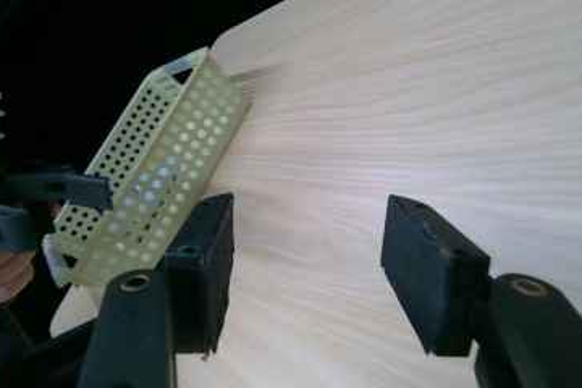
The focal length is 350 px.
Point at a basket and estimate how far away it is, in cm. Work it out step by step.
Pixel: (162, 149)
Opposite edges: (79, 284), (217, 67)
Apparent size = √((217 − 79)² + (284 − 67)²) = 257 px
Physical size ≈ 27.0 cm
Distance = focal length × physical size / apparent size = 350 × 27.0 / 257 = 36.8 cm
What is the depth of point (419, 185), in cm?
21.8
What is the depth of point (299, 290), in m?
0.243
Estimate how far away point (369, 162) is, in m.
0.256
